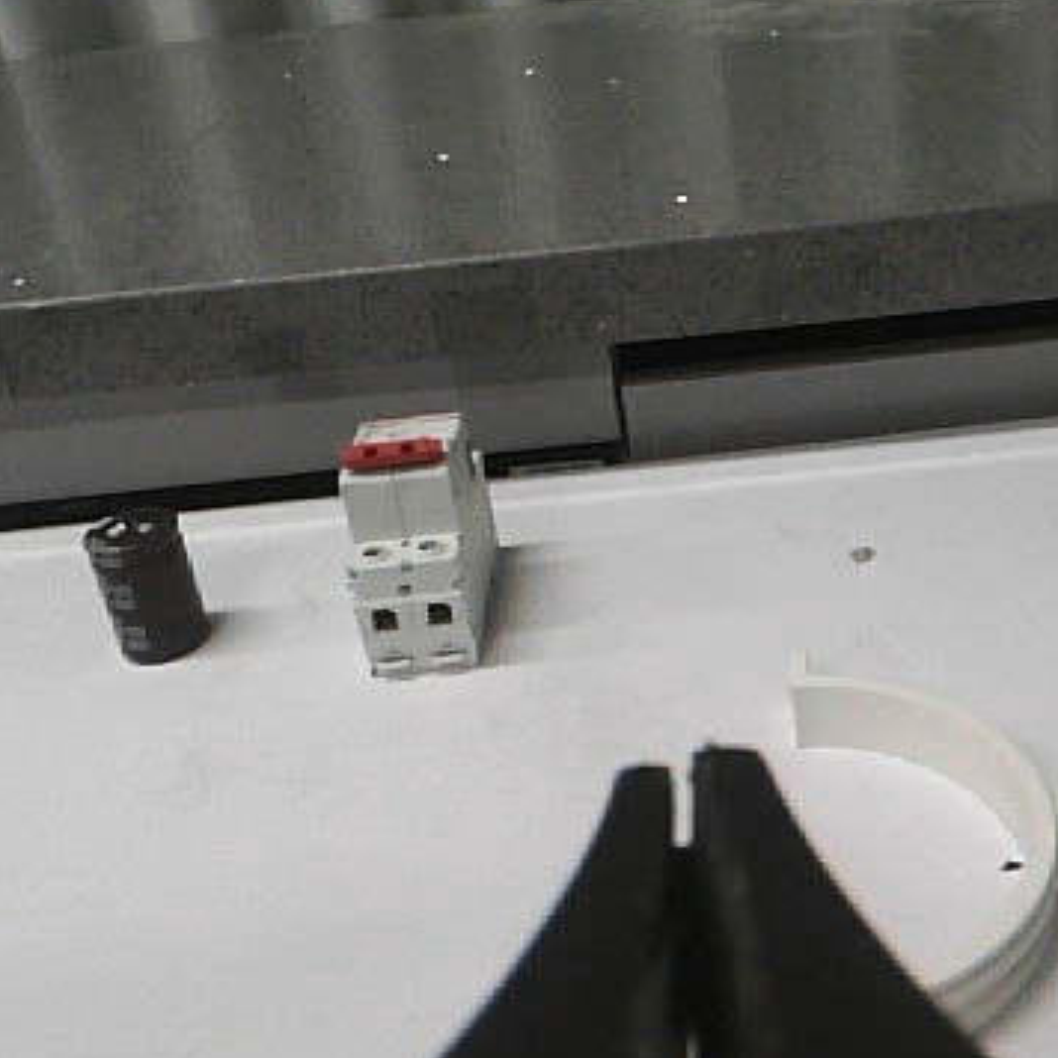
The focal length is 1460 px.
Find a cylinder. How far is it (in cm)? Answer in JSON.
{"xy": [141, 566], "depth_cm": 48.6}
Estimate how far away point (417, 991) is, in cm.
35.6
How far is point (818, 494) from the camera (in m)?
0.557
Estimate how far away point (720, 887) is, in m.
0.093
